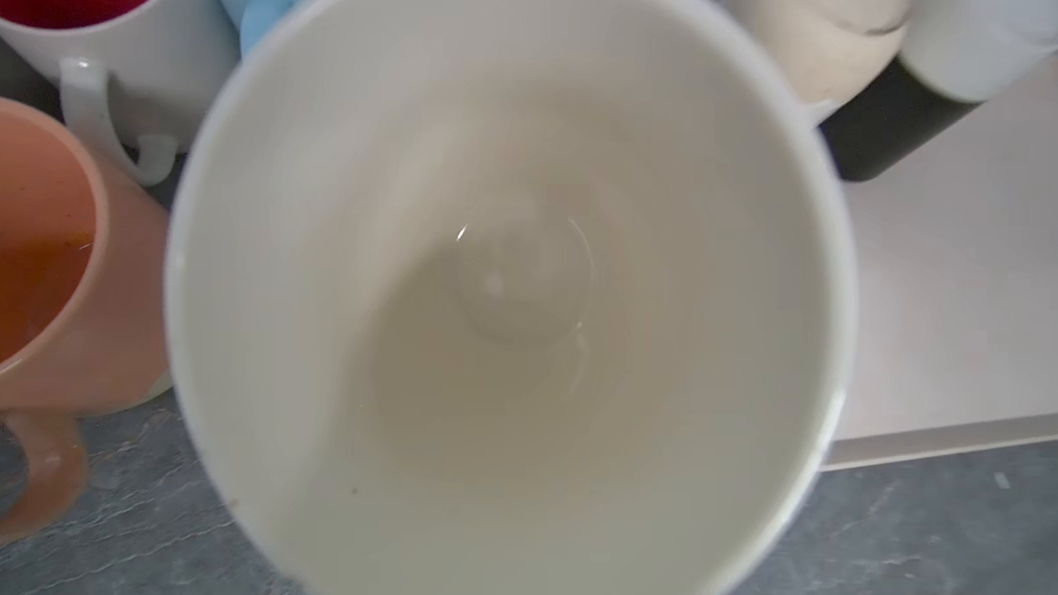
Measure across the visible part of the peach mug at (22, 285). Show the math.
True size ≈ 13.0 cm
Edge pixels: (22, 105), (22, 536)
Size in the image = 536 - 105 = 431 px
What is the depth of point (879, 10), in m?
0.210
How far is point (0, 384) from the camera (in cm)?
12.3
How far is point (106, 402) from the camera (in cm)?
16.7
